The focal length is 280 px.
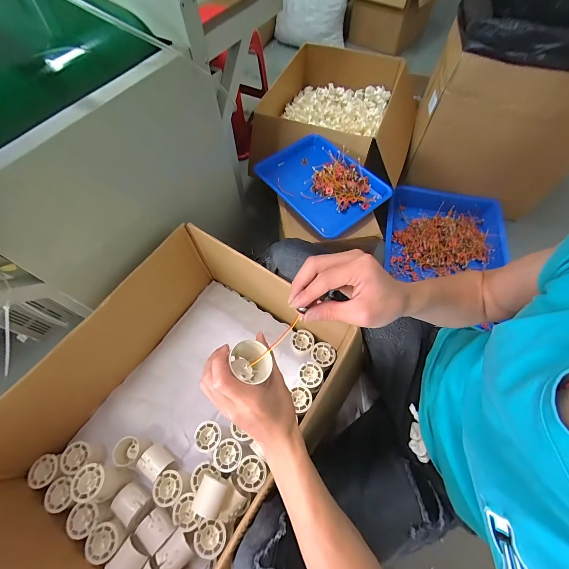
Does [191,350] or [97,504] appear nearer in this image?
[97,504]

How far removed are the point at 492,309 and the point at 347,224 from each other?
1.315ft

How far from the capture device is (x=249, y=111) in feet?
4.837

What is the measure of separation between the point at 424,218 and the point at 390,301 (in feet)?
3.162

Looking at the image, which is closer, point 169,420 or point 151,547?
point 151,547

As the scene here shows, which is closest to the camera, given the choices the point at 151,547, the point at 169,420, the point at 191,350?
the point at 151,547

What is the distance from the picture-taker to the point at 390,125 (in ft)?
3.501

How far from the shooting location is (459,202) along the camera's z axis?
1.091 meters

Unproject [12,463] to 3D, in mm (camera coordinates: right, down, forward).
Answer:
(-492, 324, 500)

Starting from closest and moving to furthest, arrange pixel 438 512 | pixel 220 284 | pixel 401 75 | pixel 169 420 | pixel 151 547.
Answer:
1. pixel 438 512
2. pixel 151 547
3. pixel 169 420
4. pixel 220 284
5. pixel 401 75

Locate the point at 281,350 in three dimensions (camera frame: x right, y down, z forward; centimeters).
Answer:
(-0.7, 16.7, 69.6)

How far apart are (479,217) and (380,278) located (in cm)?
107.3

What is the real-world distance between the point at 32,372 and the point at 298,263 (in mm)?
491

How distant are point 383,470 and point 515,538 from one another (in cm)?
24.7

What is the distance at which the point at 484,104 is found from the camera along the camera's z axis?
2.688 ft

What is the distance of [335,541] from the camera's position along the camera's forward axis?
0.294 metres

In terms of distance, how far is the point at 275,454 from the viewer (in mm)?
321

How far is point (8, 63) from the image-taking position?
1.615ft

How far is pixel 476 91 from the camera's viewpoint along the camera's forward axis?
0.800 metres

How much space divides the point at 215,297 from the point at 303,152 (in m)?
0.513

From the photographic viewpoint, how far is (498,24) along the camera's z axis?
0.677 meters

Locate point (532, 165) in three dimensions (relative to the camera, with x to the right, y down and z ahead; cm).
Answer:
(88.0, -42.3, 97.9)
